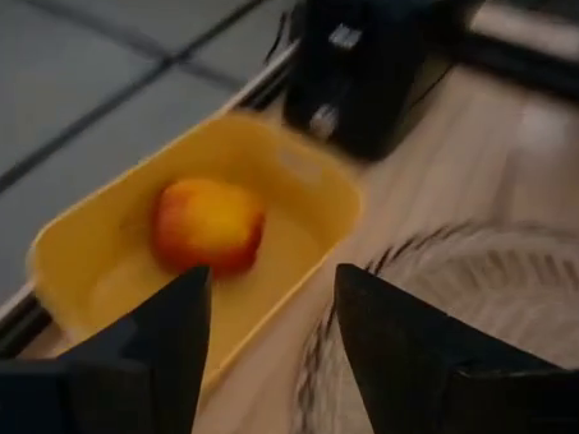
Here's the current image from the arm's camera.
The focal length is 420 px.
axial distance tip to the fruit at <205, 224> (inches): 6.7
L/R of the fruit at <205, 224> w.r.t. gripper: left
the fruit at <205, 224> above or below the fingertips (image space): above
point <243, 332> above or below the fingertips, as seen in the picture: below
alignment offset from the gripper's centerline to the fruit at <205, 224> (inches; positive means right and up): [-1.5, -1.9]
